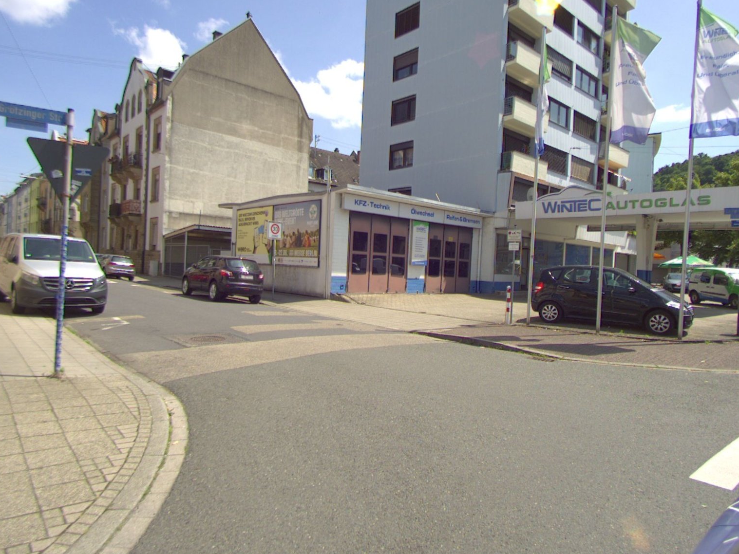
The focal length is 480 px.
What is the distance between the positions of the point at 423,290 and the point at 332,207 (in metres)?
6.11

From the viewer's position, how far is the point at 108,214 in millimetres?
40085

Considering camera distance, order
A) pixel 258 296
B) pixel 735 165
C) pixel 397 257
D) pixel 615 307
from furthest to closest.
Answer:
pixel 735 165, pixel 397 257, pixel 258 296, pixel 615 307

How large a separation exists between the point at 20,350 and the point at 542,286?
38.8 ft

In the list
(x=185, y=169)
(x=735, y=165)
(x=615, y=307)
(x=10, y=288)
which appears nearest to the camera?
(x=10, y=288)

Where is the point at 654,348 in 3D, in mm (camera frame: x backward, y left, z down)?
(-9879, -5713, 1375)

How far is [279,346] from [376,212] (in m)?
12.4

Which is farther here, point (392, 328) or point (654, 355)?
point (392, 328)

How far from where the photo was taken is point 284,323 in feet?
37.2

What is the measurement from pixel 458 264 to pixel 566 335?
12578mm

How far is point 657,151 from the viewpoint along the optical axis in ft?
143

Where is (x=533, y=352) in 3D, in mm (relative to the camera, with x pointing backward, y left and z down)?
(-9607, -3210, 1430)

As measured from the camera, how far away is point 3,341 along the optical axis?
282 inches

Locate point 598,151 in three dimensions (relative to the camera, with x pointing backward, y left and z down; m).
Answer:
(-31.37, -14.70, -7.78)

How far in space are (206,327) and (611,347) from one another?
8.34m

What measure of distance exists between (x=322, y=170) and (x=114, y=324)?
2150 inches

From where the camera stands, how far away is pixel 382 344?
9126mm

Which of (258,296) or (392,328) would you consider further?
(258,296)

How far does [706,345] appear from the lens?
33.8 ft

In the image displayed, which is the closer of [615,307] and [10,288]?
[10,288]

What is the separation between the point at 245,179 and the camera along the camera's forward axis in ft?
121

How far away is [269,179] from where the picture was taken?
126ft

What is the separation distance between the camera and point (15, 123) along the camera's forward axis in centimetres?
514
